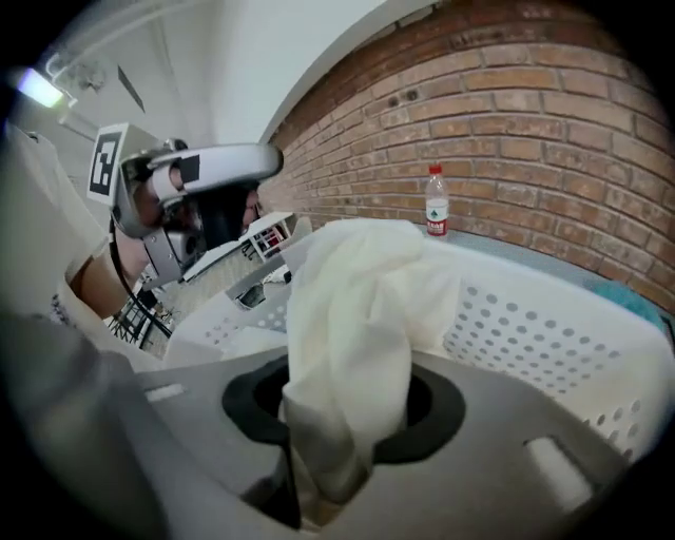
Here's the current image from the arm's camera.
Question: Tell me the distance from the camera to the surface at (240, 130).
A: 51.9 cm
B: 100.9 cm
Answer: B: 100.9 cm

Question: Can you tell if the surface at (322, 224) is closer to the camera than the surface at (389, 211)?
A: Yes
B: No
Answer: B: No

Question: Would you say the surface at (348, 204) is behind the surface at (301, 179), depth-wise, from the camera's view?
A: Yes
B: No
Answer: B: No

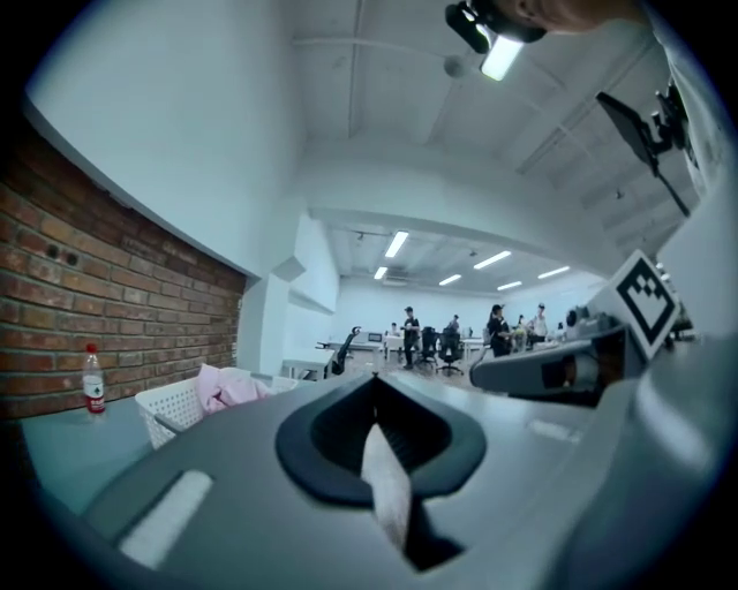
Question: Tell me the distance from the camera to the surface at (356, 140).
A: 163.0 cm
B: 101.5 cm
C: 39.3 cm
D: 63.1 cm
Answer: A: 163.0 cm

Question: Can you tell if the surface at (393, 322) is closer to the camera than the surface at (257, 249)?
A: Yes
B: No
Answer: B: No

Question: Would you say the surface at (343, 171) is behind the surface at (352, 273), depth-wise, from the camera's view?
A: No
B: Yes
Answer: A: No

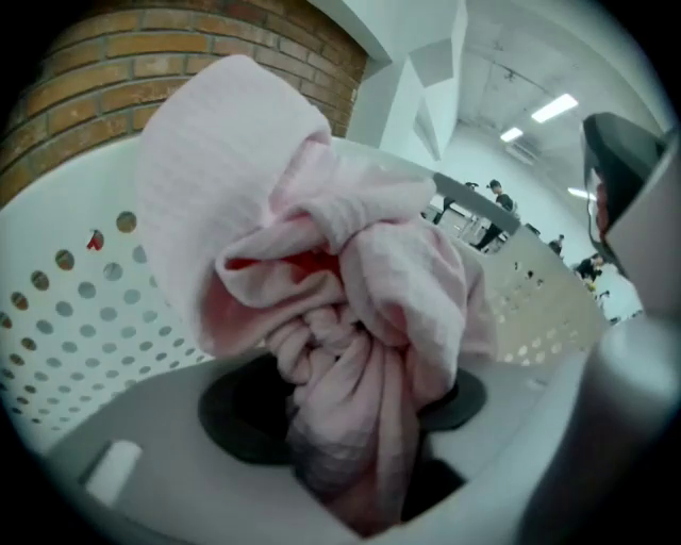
Question: Tell me the distance from the camera to the surface at (391, 139).
A: 105.4 cm
B: 44.5 cm
C: 28.9 cm
D: 68.5 cm
Answer: D: 68.5 cm

Question: Can you tell if the surface at (400, 148) is closer to the camera than the surface at (371, 145)?
A: No
B: Yes
Answer: A: No

Question: Would you say the surface at (460, 217) is behind the surface at (337, 118), depth-wise, from the camera's view?
A: No
B: Yes
Answer: B: Yes

